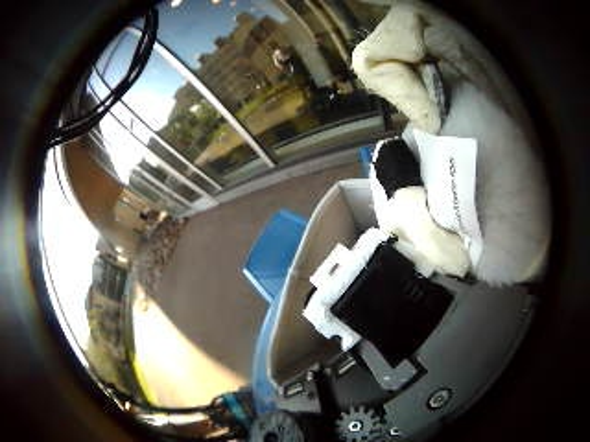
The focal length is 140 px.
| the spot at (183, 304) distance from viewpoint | 167 cm. |
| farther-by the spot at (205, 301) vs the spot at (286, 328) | 134 cm. |
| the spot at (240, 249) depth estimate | 158 cm. |
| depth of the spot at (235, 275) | 142 cm. |
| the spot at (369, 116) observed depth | 105 cm. |
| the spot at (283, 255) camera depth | 73 cm. |
